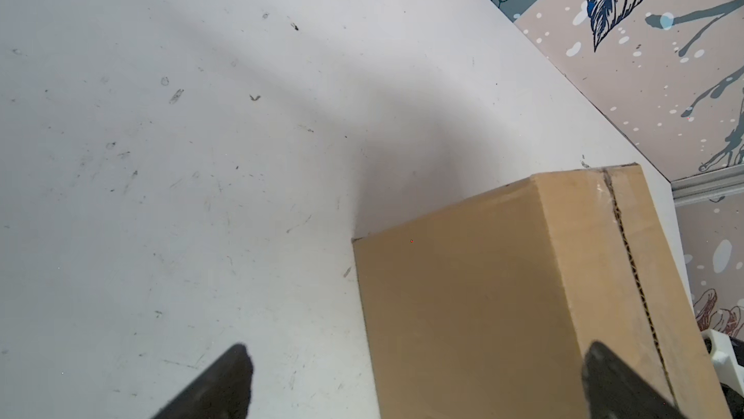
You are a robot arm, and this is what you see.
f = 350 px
> Must the end effector translate rightward to align with the box near x=532, y=271? Answer yes or no.
Yes.
> If the hand keeps moving straight where it points, how far until the fingertips are level with the box near x=532, y=271, in centimetres? Tell me briefly.
The axial distance from the jaws to the box near x=532, y=271 is 4.9 cm.
